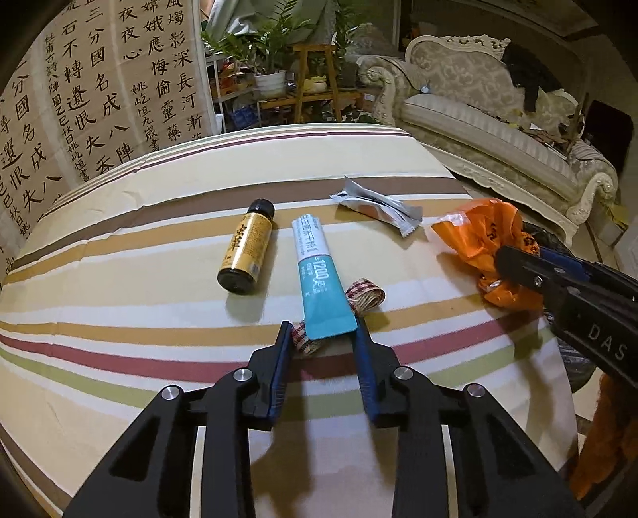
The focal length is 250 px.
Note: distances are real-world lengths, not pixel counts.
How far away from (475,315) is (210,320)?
0.530 ft

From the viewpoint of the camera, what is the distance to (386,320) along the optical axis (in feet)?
0.432

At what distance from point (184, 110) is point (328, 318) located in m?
1.032

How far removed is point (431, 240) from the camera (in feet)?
0.559

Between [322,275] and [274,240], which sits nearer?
[322,275]

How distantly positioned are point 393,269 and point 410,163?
16.2 centimetres

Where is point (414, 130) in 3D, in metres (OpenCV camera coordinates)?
(0.586, -0.877, 1.303)

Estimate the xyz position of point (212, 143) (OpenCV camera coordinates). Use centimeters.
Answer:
(-15.9, -18.1, 29.6)

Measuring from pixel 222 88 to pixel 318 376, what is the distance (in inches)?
55.17

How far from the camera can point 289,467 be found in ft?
0.275

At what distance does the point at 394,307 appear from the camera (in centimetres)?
13.6

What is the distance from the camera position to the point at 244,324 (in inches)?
5.13

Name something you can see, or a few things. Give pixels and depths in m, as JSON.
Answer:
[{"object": "gold bottle", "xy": [247, 247], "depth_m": 0.138}, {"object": "silver wrapper", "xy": [379, 207], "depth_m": 0.170}, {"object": "checked ribbon", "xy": [365, 297], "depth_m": 0.125}, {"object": "striped tablecloth", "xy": [160, 247], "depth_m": 0.168}, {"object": "teal tube", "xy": [319, 275], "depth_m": 0.129}]

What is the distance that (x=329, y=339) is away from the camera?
0.125 m

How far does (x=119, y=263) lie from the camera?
0.518 ft

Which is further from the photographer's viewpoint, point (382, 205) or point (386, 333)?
point (382, 205)

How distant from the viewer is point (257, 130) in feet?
1.039

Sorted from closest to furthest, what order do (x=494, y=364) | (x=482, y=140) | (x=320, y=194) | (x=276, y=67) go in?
(x=494, y=364)
(x=320, y=194)
(x=276, y=67)
(x=482, y=140)
